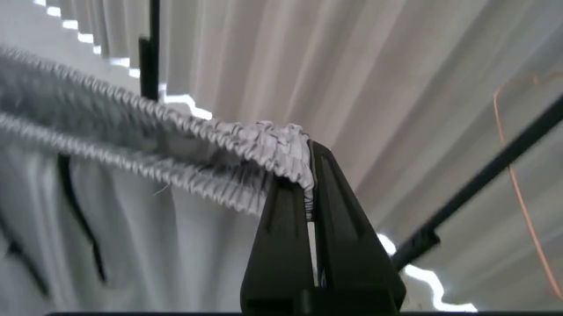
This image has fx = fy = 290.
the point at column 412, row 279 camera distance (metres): 1.27
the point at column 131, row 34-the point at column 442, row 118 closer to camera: point at column 442, row 118
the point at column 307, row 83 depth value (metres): 1.21
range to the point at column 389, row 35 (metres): 0.96
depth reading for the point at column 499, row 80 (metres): 0.84
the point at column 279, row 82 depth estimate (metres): 1.30
